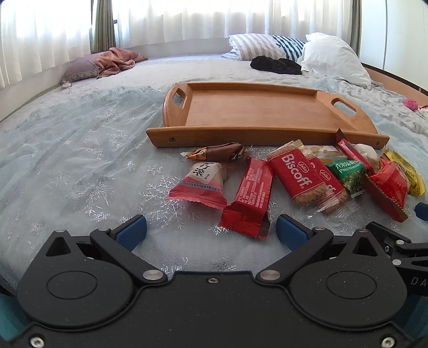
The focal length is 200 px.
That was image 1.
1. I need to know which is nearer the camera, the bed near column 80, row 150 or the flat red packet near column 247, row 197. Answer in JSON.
{"result": "flat red packet"}
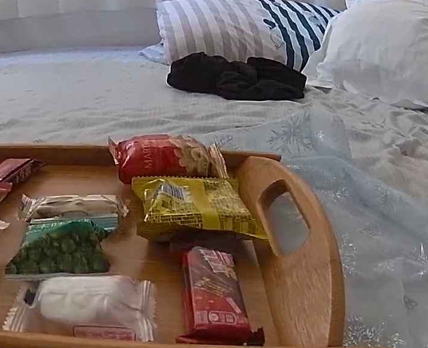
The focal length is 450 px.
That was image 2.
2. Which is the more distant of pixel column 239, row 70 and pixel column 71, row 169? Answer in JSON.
{"result": "pixel column 239, row 70"}
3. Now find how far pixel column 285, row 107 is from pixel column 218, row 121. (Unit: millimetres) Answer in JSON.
{"result_mm": 176}
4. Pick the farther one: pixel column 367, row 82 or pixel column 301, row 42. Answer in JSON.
{"result": "pixel column 301, row 42"}
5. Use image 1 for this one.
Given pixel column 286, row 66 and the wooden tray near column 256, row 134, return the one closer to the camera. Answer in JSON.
{"result": "wooden tray near column 256, row 134"}
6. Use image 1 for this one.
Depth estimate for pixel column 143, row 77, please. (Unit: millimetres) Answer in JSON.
{"result_mm": 681}
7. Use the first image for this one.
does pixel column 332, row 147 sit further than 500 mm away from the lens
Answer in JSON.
{"result": false}
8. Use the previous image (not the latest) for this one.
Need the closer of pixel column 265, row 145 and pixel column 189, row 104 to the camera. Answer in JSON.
{"result": "pixel column 265, row 145"}
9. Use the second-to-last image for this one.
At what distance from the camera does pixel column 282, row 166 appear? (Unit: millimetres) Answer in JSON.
{"result_mm": 177}
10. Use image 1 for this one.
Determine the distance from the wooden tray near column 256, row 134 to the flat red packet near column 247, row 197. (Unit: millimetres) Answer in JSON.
{"result_mm": 107}
